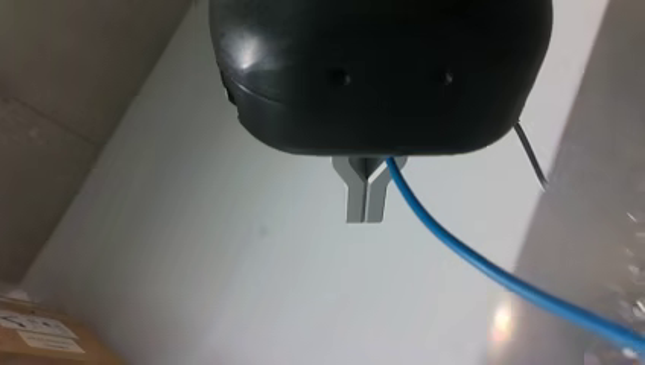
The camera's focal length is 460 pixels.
Operator: Which of the spot at pixel 22,35 and the spot at pixel 93,165 is at the front, depth-wise? Answer in a sentence.
Robot: The spot at pixel 22,35 is closest.
Operator: Which of the spot at pixel 268,225 and the spot at pixel 484,161 is at the front, depth-wise? Answer in a sentence.
Robot: The spot at pixel 484,161 is closest.
Operator: From the camera, how far is the spot at pixel 87,131? Round it. Tell me briefly.
Robot: Depth: 7 ft.
